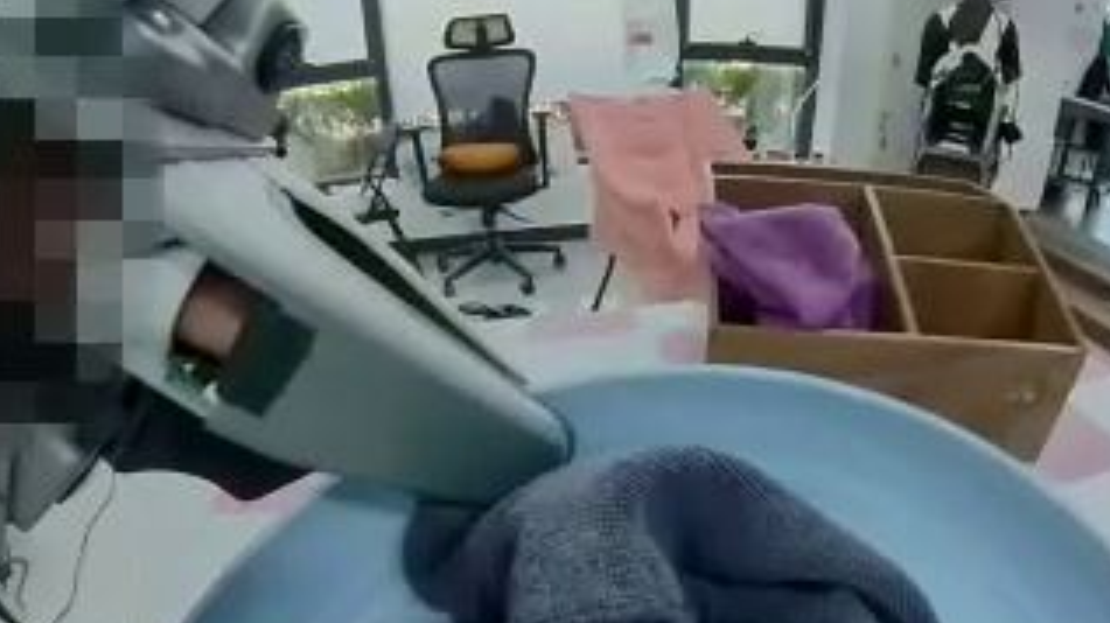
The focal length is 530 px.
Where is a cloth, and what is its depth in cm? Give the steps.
Position in the image: (786, 267)
Opposite edges: (787, 208), (787, 327)
Size in the image = 327 - 208 = 119 px
Actual size ≈ 5.4 cm
Depth = focal length · actual size / size in the image = 530 · 5.4 / 119 = 24.1 cm
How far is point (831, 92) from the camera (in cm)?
278.4
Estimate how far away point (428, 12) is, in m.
2.476
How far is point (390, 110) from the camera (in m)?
2.698
